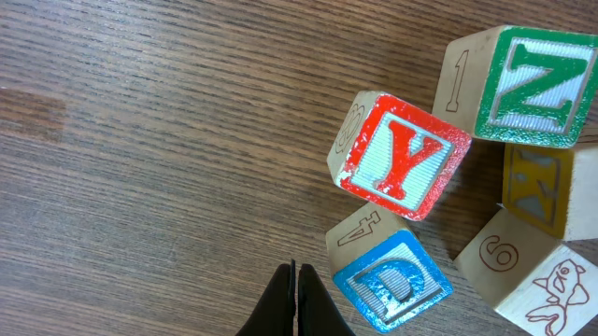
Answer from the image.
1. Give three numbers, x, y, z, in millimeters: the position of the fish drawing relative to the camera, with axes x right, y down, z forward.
(86, 38, 96)
